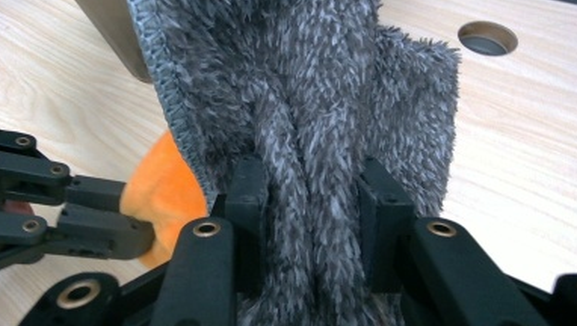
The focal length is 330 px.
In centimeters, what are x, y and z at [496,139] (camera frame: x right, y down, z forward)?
(15.1, -1.7, 24.3)

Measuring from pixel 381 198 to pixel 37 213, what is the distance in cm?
25.5

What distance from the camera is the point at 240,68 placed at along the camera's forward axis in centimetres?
9.4

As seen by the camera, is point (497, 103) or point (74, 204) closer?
point (74, 204)

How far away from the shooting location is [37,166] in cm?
13.8

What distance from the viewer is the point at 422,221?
74 mm

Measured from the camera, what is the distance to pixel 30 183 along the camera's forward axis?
141 millimetres

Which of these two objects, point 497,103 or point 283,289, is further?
point 497,103

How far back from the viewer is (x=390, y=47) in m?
0.120

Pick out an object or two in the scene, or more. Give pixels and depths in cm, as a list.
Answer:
- grey cloth (298, 71): 9.4 cm
- orange plush (157, 181): 11.2 cm

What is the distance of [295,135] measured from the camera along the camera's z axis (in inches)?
3.68

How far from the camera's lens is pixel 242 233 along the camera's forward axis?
0.074 meters

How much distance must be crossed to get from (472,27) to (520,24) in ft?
0.130

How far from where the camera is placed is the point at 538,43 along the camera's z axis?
11.43 inches

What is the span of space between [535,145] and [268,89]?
232 millimetres

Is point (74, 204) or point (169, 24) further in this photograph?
point (74, 204)

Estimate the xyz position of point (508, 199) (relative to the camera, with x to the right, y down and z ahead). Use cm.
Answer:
(14.3, 2.4, 21.9)

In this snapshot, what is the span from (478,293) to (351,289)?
0.033 metres
